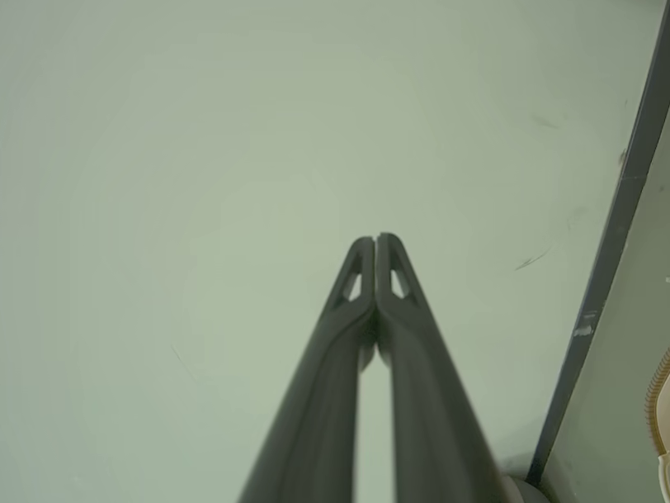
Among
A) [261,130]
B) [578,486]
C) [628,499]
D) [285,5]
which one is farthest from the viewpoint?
[578,486]

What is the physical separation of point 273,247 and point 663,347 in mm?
619

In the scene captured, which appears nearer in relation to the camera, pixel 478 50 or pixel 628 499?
pixel 478 50

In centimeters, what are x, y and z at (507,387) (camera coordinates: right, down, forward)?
(38.3, 30.1, 89.5)

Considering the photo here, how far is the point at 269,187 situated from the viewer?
1.845 ft

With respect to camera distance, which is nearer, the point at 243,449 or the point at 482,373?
the point at 482,373

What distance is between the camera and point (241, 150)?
52.7cm

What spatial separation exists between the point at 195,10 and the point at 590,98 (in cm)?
49.3

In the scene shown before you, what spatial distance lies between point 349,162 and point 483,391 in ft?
2.085

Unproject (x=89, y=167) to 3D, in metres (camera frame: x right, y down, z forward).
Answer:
(-0.311, -0.107, 0.527)

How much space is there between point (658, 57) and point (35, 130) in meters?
0.773

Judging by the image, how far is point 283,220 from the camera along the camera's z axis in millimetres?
599

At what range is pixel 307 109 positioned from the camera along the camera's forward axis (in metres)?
0.500

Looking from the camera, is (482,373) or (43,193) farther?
(482,373)

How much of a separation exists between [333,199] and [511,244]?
0.994 ft

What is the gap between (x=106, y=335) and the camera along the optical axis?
0.718 metres

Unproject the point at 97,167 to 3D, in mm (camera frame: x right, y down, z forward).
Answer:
(-301, -107, 528)

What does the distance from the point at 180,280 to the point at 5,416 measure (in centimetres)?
54.2

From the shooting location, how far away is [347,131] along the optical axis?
51.9 centimetres

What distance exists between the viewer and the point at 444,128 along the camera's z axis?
525 mm

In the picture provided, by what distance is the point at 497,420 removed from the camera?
978 millimetres

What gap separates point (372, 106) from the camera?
1.646 ft

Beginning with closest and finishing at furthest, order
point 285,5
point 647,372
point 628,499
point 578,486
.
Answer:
1. point 285,5
2. point 647,372
3. point 628,499
4. point 578,486
